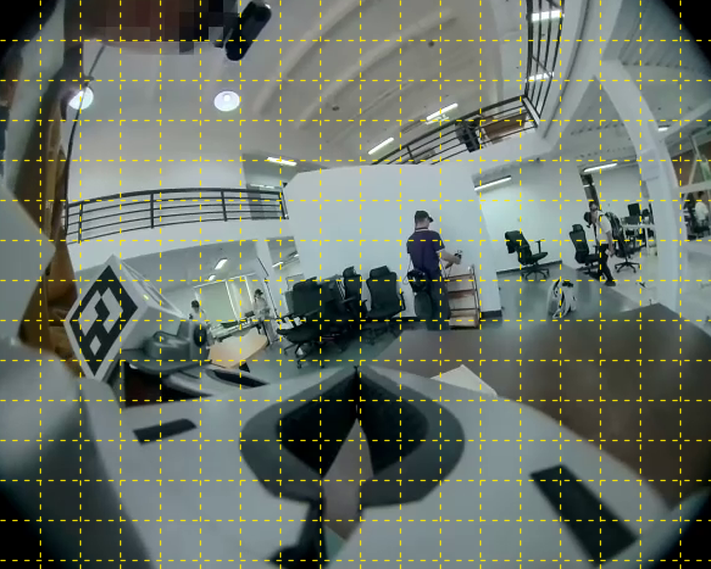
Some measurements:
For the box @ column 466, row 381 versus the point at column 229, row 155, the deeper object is the point at column 229, row 155.
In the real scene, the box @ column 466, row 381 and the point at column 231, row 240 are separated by 14.3 ft, point to point.
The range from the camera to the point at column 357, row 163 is 23.1 ft.
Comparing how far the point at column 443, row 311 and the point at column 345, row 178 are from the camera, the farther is the point at column 345, row 178.
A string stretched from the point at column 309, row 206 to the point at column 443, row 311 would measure 11.6 ft.
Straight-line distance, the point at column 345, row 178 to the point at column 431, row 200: 5.6 ft.
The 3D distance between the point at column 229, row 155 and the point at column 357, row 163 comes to 17.2 ft.
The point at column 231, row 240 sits 11.2 ft from the camera.
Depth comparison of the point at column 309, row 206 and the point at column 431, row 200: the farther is the point at column 309, row 206.
